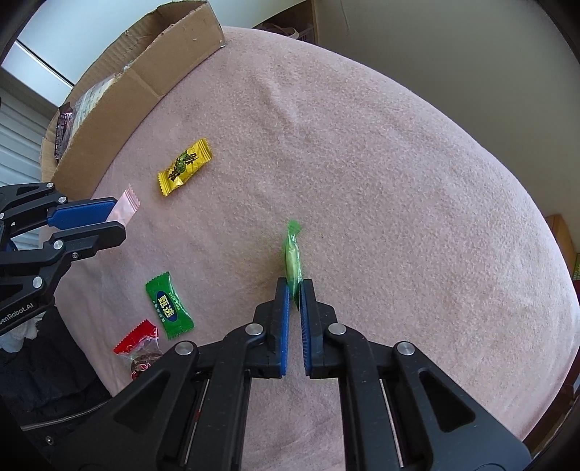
**From where this photo was taken, how far away is the dark green candy seen at <168, 306>?**
0.136m

**The light green candy seen at <292, 257> — depth?**
0.121m

**Can you tell how far pixel <272, 355> is from the camera?**
0.069m

